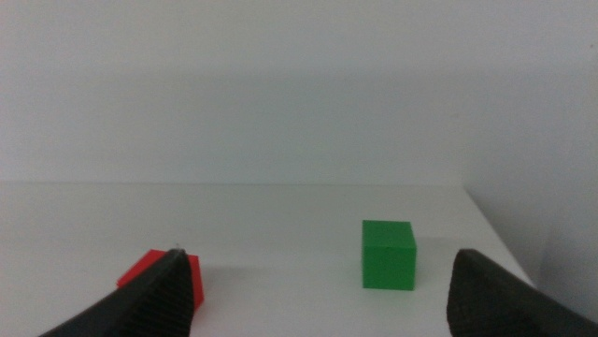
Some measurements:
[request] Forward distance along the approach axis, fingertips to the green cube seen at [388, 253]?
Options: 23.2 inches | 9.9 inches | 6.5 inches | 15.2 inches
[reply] 9.9 inches
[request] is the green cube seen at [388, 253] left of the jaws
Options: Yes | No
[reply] No
